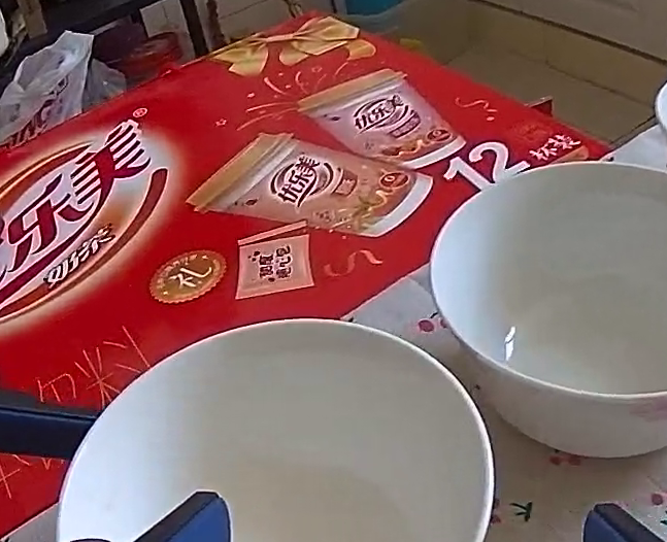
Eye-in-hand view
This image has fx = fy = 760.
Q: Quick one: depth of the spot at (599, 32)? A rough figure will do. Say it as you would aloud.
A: One hundred forty-five centimetres.
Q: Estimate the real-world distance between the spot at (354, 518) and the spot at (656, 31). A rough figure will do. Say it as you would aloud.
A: One hundred thirty-eight centimetres.
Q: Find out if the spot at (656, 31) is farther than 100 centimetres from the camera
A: Yes.
